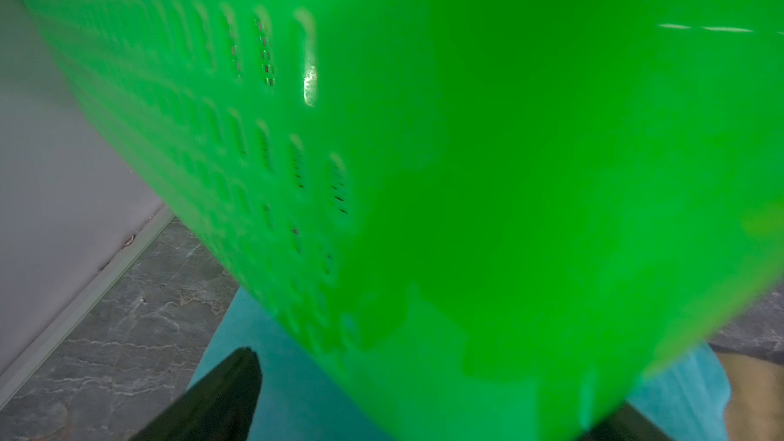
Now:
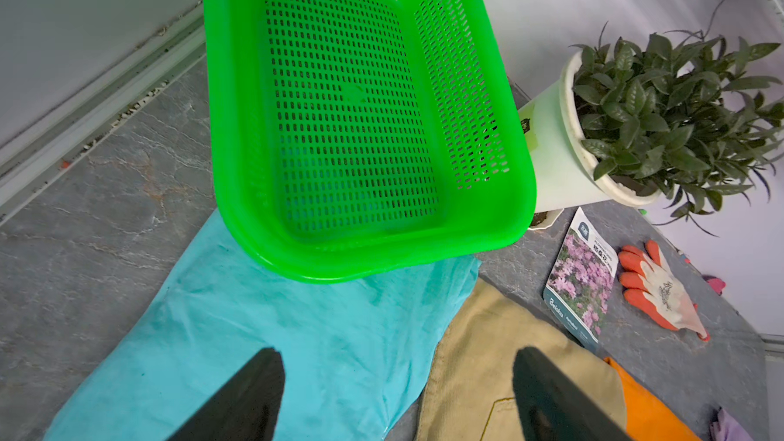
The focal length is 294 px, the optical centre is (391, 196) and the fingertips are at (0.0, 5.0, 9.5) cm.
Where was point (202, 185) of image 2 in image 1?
[158, 417]
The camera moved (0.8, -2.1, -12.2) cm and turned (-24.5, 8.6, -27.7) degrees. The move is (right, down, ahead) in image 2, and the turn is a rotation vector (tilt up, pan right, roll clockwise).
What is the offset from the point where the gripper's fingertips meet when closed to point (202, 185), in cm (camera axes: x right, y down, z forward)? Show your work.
In image 1: (158, 417)
Lens distortion: small
Corrected for the turn = (158, 417) rotated by (24.5, -8.6, 27.7) degrees = (64, 147)
Shift in x = 64 − 202 = -138 px
Pixels from centre = 64 − 391 = -327 px
Depth = (focal length × move right − pixels from centre × move ahead) ÷ shift = (294 × 0.8 − (-327) × (-12.2)) ÷ (-138) = (235.2 − 3989.4) ÷ (-138) = -3754.2 ÷ (-138) = 27.2 cm
Right of the camera = (x − centre x) × depth ÷ focal length = (202 − 391) × 27.2 ÷ 294 = -17.5 cm
Down from the camera = (y − centre y) × depth ÷ focal length = (185 − 196) × 27.2 ÷ 294 = -1.0 cm
Offset = (right, down, depth) − fingertips = (-17.5, -1.0, 27.2) − (0.0, 5.0, 9.5) = (-17.5, -6.0, 17.7) cm
Between the fingers? no
